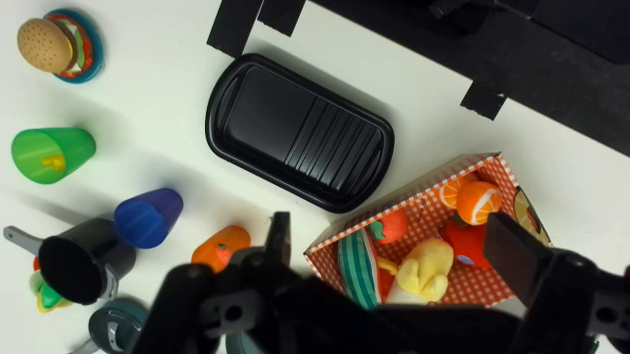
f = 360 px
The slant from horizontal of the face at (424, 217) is 1°.
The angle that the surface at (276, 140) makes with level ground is 2°.
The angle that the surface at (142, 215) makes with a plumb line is 77°.
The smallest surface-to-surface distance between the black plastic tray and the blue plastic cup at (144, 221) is 10 cm.
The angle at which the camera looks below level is 70°.
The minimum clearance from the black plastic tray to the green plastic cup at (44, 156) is 18 cm.
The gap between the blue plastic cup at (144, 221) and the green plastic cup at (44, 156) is 8 cm.
